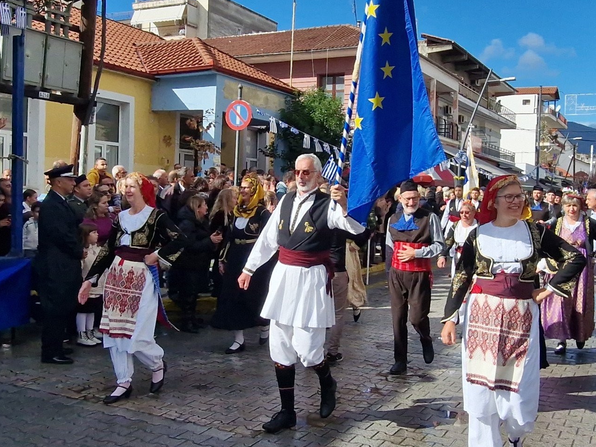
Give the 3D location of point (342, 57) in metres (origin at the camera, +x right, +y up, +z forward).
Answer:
(1.83, 6.83, 26.76)

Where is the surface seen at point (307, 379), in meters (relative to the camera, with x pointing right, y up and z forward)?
(0.09, -1.48, 6.20)

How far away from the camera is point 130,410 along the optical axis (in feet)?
17.0

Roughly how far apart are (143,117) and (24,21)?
12.3 metres

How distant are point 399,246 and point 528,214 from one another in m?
2.17

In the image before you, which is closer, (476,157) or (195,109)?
(195,109)

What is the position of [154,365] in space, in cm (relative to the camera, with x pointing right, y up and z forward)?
(-122, -120, 554)

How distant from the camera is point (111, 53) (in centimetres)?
1845

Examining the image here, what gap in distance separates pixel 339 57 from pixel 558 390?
2232 cm

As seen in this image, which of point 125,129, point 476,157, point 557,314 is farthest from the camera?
point 476,157

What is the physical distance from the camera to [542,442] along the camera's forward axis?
15.7 ft

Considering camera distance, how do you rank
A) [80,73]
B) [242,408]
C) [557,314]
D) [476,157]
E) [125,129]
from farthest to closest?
[476,157], [125,129], [80,73], [557,314], [242,408]

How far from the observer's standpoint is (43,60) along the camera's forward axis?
850 cm

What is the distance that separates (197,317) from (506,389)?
5261 mm

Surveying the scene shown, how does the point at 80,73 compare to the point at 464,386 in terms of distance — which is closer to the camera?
the point at 464,386

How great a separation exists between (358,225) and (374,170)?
0.42 metres

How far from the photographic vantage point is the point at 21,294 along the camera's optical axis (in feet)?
22.7

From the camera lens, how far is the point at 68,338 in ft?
24.4

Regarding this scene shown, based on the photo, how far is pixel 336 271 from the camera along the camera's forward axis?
704 centimetres

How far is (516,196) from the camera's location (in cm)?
422

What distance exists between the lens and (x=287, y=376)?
4869mm

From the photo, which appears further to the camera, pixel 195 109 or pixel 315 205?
pixel 195 109

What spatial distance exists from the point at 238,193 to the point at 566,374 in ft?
13.2
